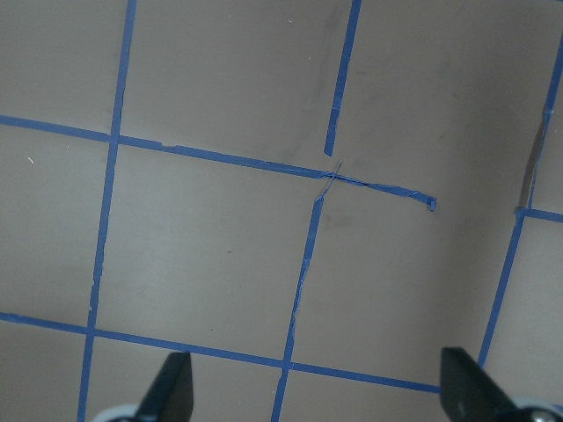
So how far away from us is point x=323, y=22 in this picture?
44.8 centimetres
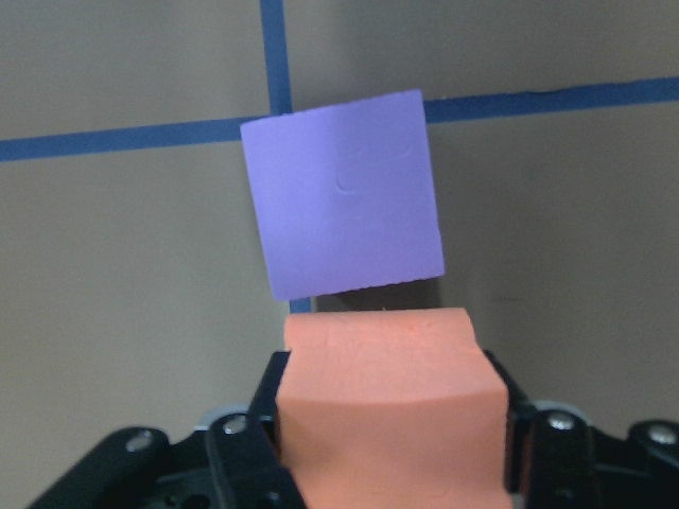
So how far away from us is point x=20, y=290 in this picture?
24.2 centimetres
